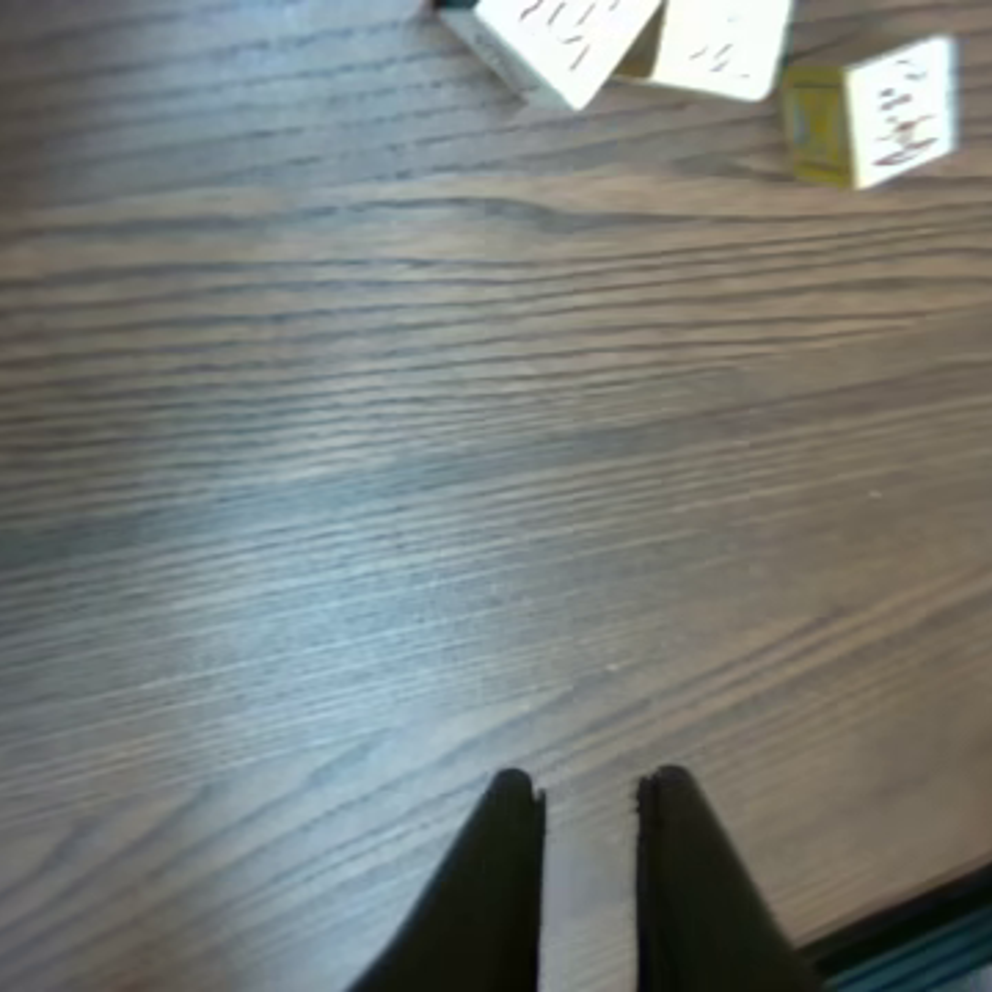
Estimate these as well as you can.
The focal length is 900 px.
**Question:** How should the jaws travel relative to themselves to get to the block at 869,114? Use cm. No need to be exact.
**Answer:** Move the gripper 7 cm right, 6 cm up and 17 cm forward.

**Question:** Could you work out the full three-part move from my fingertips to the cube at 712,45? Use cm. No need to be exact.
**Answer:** Move 3 cm right, 8 cm up and 15 cm forward.

